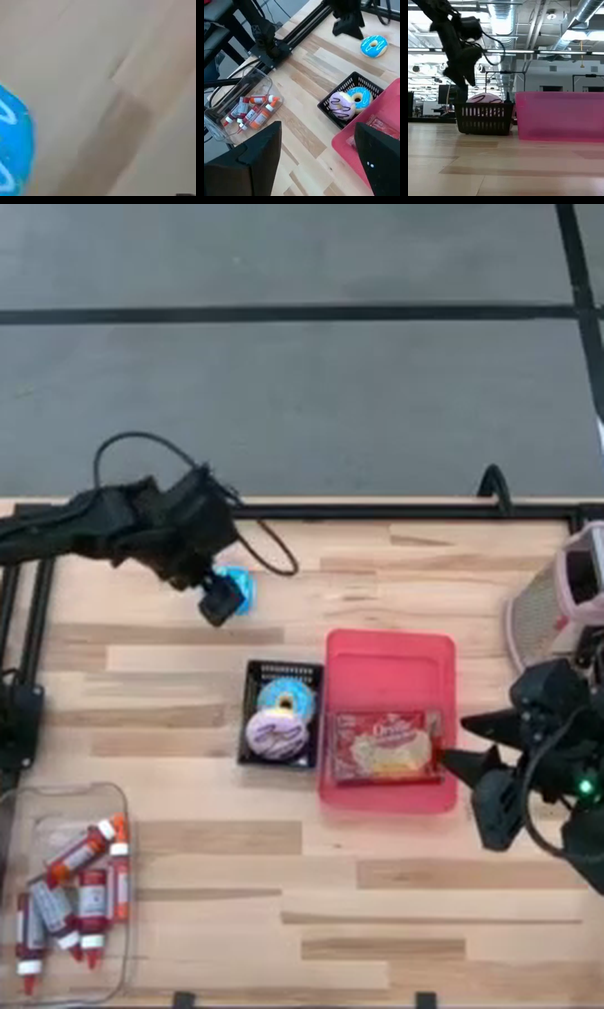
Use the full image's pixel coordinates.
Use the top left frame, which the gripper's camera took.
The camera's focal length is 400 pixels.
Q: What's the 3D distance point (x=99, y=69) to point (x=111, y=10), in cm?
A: 3.7 centimetres
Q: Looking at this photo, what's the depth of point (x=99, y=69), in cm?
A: 24.1 centimetres
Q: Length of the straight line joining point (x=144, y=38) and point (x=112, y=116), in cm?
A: 5.2 centimetres
